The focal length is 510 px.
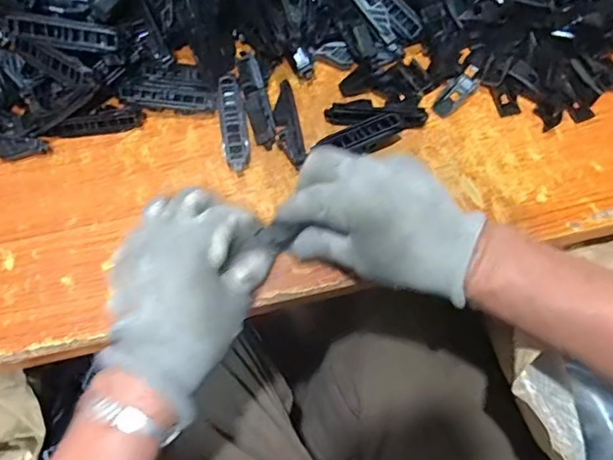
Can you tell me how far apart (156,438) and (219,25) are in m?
0.310

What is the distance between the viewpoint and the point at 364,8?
0.419 metres

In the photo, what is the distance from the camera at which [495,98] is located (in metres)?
0.432

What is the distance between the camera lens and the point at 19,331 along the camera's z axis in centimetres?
35.8

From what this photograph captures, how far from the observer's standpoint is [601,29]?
43.1 centimetres

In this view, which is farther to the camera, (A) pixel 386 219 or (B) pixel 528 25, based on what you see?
(B) pixel 528 25

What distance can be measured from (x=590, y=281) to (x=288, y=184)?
8.58 inches

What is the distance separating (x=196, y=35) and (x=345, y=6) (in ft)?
0.410

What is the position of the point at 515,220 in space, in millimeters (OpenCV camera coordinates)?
(161, -7, 394)

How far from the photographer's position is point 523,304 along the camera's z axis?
29.8cm

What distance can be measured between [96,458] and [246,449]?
0.221 m

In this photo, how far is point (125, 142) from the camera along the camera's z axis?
1.359 ft

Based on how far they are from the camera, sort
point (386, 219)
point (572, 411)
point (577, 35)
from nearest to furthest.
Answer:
1. point (386, 219)
2. point (572, 411)
3. point (577, 35)

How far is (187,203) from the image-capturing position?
0.335 meters

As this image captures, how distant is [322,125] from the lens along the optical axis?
426mm

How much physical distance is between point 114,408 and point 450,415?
0.293m

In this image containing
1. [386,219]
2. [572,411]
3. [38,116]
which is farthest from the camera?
[38,116]

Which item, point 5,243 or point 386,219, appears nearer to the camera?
point 386,219

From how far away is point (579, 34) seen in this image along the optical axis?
0.434m

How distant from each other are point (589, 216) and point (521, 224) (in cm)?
5.4

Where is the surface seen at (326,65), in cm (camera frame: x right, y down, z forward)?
(1.7, -14.3, 44.4)

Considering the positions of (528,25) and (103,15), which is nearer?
(103,15)

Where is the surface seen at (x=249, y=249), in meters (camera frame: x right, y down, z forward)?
(-0.039, 0.013, 0.351)
